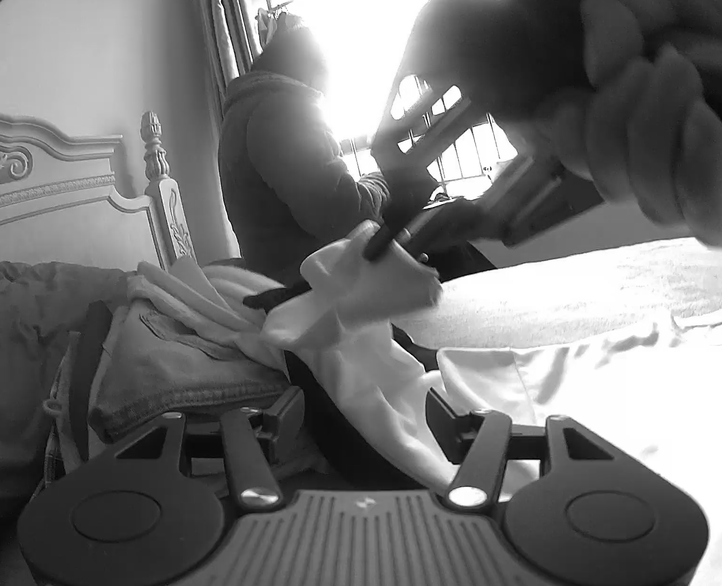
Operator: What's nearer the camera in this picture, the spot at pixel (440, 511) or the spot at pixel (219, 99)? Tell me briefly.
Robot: The spot at pixel (440, 511), it seems.
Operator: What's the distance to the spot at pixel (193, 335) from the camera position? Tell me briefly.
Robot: It's about 28.7 cm away.
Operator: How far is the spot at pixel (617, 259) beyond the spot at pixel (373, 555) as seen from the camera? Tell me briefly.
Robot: I'd say 51.4 cm.
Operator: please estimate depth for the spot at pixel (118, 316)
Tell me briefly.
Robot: It's about 31.7 cm away.
